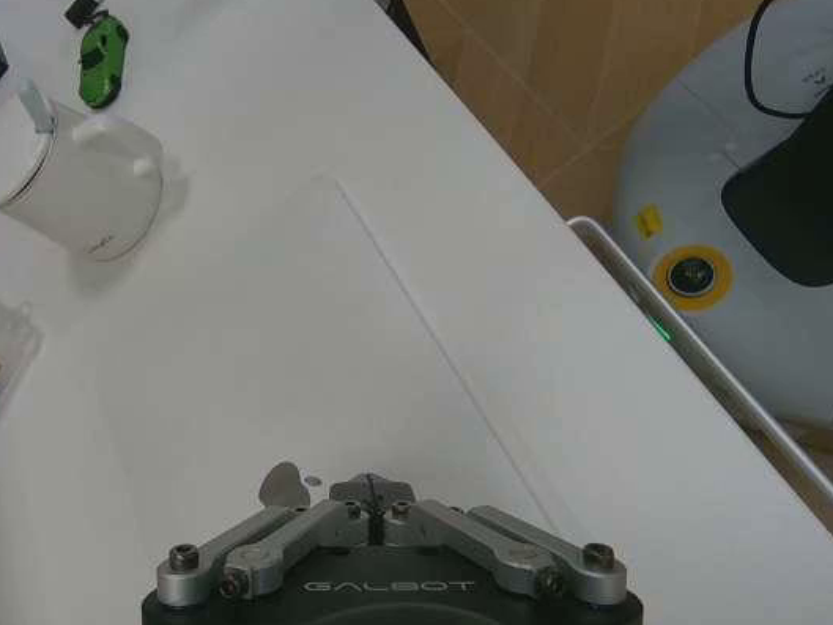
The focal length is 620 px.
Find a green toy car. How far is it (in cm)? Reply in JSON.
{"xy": [103, 46], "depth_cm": 51.3}
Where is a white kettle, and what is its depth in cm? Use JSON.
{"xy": [74, 175], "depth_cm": 39.9}
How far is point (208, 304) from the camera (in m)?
0.399
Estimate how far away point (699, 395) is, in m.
0.255
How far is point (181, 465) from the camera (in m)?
0.372
